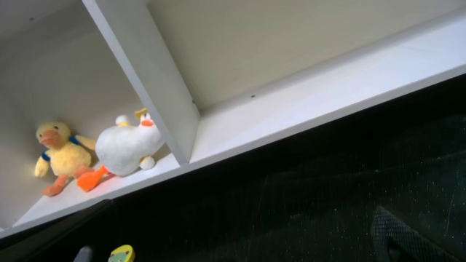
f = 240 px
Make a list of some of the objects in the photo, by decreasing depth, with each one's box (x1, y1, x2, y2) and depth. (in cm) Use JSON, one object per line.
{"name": "yellow plush duck", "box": [34, 122, 95, 196], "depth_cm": 43.0}
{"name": "white plush duck", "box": [78, 108, 164, 191], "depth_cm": 33.9}

